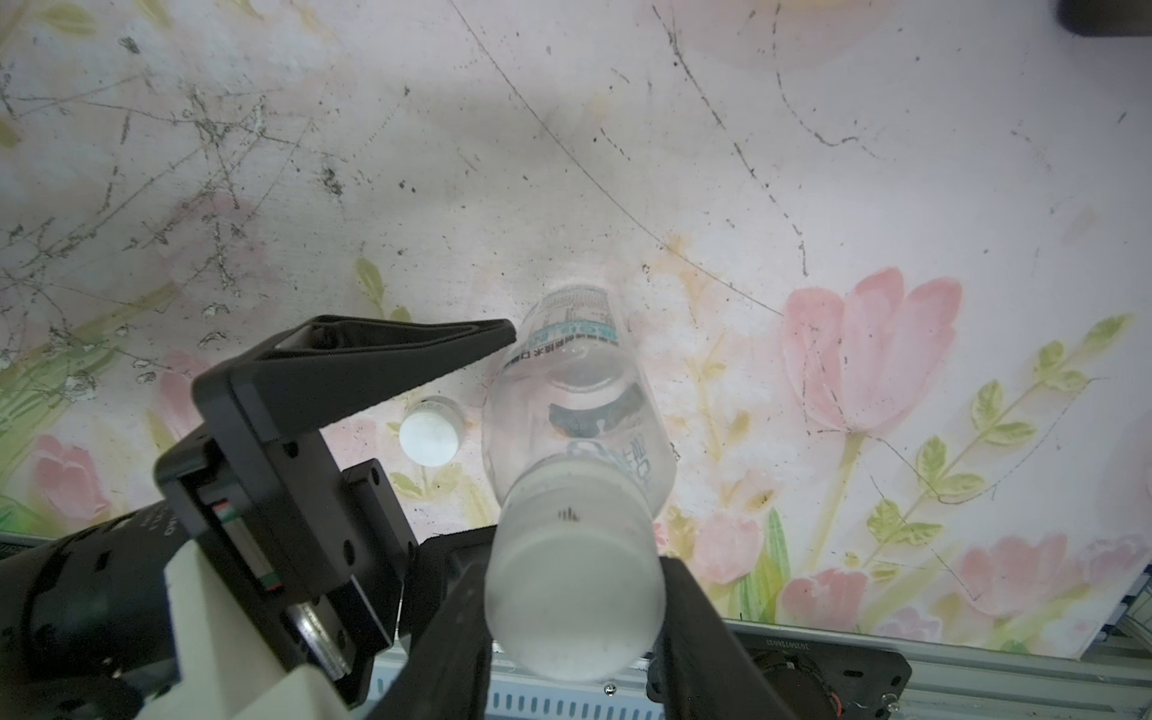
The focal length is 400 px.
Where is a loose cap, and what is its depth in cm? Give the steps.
Position in the image: (429, 429)
Endpoints: (418, 463), (447, 397)
Size in the image = √((447 - 418)² + (463 - 397)²) = 72 px
Real size ≈ 4.5 cm
Depth = focal length · real size / size in the image = 400 · 4.5 / 72 = 25.0 cm
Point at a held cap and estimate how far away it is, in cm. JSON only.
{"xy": [574, 579], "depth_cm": 8.2}
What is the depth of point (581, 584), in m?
0.08
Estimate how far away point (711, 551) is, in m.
0.30
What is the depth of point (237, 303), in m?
0.25
